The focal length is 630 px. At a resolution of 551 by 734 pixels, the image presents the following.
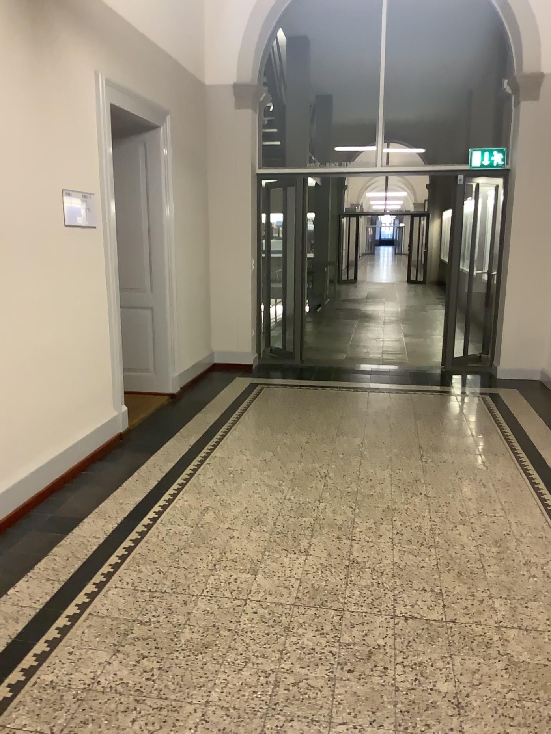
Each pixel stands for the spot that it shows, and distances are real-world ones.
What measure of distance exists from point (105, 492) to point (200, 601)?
4.22ft

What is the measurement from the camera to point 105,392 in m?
4.44

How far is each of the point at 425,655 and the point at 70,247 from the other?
295cm

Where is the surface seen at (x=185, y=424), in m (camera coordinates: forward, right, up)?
(4.89, -0.70, -0.45)

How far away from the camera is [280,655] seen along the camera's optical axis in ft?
7.43

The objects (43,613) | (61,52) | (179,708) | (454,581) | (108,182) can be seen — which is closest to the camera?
(179,708)

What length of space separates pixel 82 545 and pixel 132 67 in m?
3.51

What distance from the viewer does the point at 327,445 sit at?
4475 millimetres

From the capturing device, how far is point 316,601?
8.47 ft

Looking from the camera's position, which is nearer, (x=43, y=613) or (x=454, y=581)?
(x=43, y=613)

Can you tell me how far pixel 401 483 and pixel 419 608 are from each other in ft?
4.28

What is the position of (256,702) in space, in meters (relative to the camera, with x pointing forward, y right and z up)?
(2.05, -0.06, -1.09)

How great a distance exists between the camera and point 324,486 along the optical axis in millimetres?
3770

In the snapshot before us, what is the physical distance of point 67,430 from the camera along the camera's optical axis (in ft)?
12.7

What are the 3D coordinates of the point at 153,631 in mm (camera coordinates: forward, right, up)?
(2384, -462, -1001)

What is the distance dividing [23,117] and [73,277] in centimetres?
96

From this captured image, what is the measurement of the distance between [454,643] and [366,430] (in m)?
2.52

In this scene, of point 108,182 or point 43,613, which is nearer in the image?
point 43,613

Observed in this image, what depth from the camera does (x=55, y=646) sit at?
230cm

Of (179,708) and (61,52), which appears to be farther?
(61,52)

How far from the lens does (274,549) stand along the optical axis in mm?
3024

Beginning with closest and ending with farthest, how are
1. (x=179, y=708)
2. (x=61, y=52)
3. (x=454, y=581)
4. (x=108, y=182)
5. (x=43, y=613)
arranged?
(x=179, y=708) → (x=43, y=613) → (x=454, y=581) → (x=61, y=52) → (x=108, y=182)

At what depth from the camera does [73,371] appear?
3.92 meters
